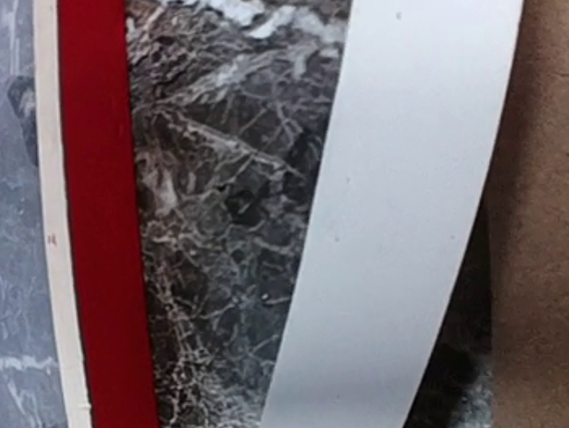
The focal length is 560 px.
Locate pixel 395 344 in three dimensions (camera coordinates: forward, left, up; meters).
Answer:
(0.079, -0.016, -0.019)

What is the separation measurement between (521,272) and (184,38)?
0.089 meters

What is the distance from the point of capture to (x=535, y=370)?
0.068m

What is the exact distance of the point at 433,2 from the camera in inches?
2.83

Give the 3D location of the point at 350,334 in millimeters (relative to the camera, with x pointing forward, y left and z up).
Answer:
(85, -10, -18)

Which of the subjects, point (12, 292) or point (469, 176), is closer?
point (469, 176)

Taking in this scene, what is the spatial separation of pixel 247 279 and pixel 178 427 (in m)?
0.050

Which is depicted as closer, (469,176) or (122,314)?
(469,176)

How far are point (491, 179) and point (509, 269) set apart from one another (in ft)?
0.040

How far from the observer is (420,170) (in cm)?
7.5

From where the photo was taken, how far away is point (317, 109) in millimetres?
98

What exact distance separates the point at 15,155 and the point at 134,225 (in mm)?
92

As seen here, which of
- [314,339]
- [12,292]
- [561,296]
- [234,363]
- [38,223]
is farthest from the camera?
[12,292]

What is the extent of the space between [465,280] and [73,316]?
92mm

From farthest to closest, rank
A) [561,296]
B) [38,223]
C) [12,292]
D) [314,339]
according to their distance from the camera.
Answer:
[12,292], [38,223], [314,339], [561,296]

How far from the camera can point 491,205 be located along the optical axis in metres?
0.073

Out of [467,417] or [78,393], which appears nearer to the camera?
[467,417]

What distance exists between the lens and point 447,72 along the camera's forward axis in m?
0.071

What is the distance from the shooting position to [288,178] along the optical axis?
0.104 m

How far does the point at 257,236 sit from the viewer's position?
11.0 cm

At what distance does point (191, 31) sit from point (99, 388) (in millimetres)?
88

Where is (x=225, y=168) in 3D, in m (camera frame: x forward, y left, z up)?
(0.116, 0.012, 0.010)

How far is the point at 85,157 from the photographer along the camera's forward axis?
129mm
